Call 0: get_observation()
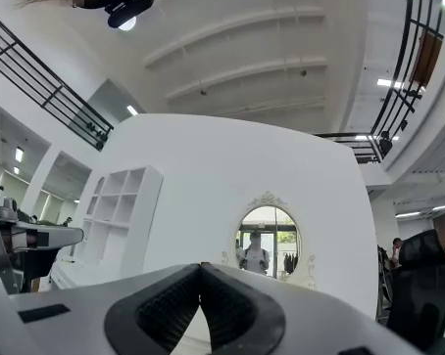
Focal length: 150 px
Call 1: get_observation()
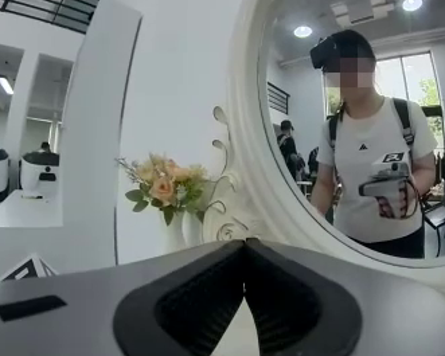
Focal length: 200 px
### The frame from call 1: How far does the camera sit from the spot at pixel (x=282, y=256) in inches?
About 3.6 in from the camera.

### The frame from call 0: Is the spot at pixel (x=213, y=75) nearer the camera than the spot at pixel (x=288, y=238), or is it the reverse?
The nearer one is the spot at pixel (x=288, y=238).

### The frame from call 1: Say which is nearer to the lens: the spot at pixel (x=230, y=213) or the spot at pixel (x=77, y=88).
The spot at pixel (x=230, y=213) is nearer the lens.

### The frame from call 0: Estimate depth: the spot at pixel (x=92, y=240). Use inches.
The spot at pixel (x=92, y=240) sits about 46.2 in away.

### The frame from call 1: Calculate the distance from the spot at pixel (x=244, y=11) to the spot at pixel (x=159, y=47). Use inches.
It comes to 19.1 in.

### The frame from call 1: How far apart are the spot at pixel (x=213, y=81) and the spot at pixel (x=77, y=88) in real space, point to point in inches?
I get 29.6 in.

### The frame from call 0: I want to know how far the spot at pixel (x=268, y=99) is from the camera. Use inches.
186.7 in, roughly.

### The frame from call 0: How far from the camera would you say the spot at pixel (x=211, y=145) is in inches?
Roughly 62.3 in.

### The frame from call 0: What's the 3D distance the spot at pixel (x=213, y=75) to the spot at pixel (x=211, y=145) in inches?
That's roughly 159.8 in.

